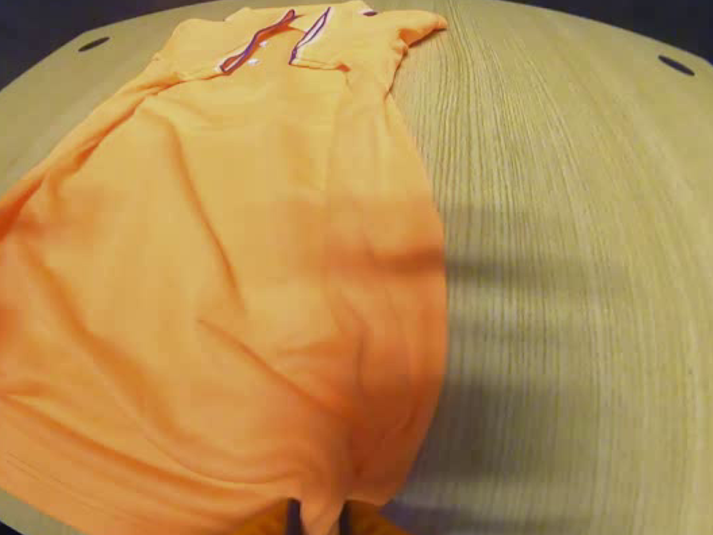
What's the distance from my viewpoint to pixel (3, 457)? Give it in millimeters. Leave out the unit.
112

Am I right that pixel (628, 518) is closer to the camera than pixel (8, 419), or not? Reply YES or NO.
YES.

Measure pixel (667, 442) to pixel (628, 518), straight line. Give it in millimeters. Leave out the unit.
35

